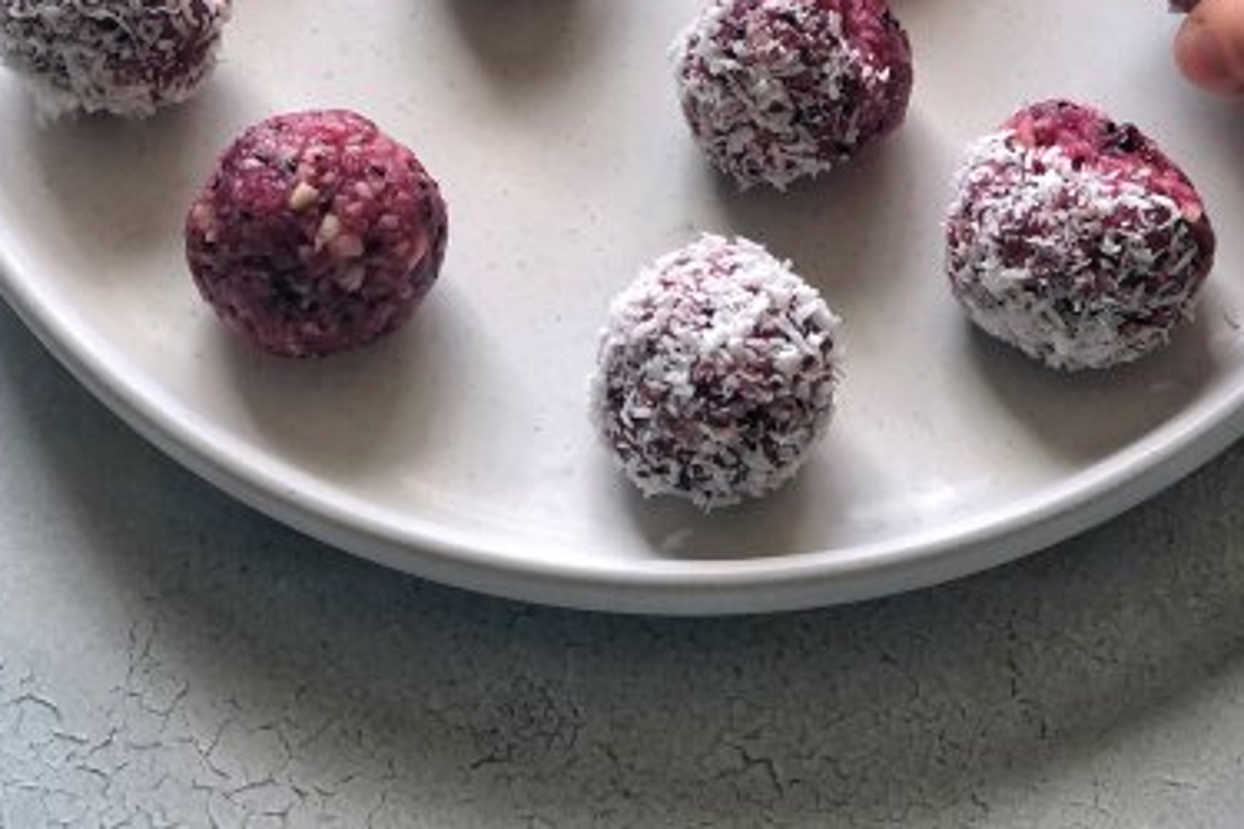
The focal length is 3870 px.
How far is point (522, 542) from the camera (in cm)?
47.6
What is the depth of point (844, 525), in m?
0.480
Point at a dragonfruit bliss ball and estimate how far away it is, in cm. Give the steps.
Position in the image: (714, 373)
Opposite edges: (675, 495), (761, 247)
Size in the image = √((761 − 675)² + (495 − 247)²) = 262 px
Real size ≈ 3.2 cm
Depth = focal length × real size ÷ size in the image = 3870 × 3.2 ÷ 262 = 47.3 cm
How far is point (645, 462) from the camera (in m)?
0.471
